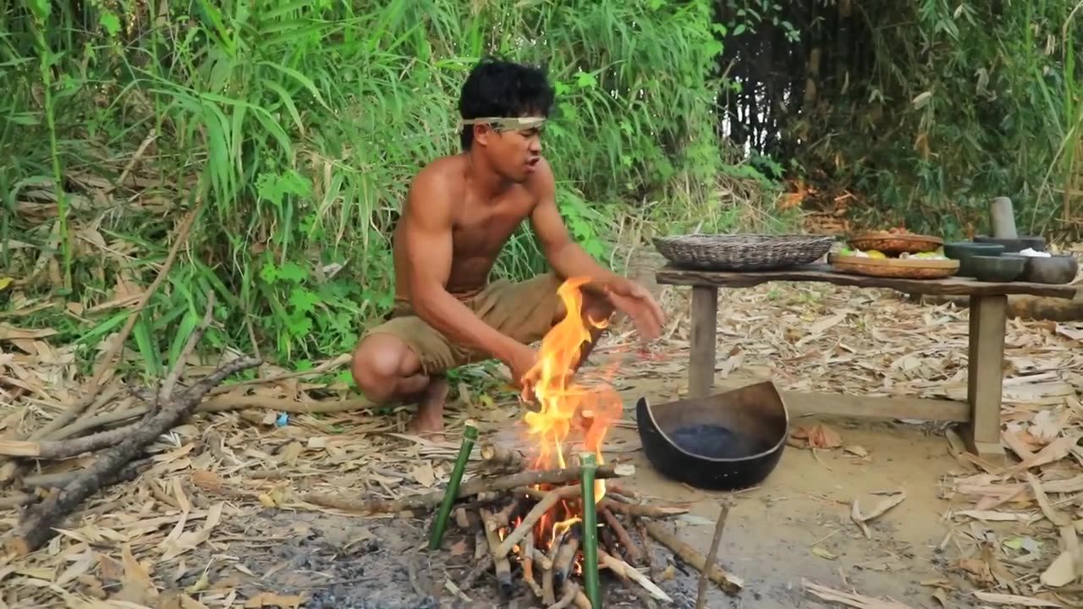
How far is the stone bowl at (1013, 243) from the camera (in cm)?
361.5
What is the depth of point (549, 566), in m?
2.107
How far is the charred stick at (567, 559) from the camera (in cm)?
215.6
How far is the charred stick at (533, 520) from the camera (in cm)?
221.3
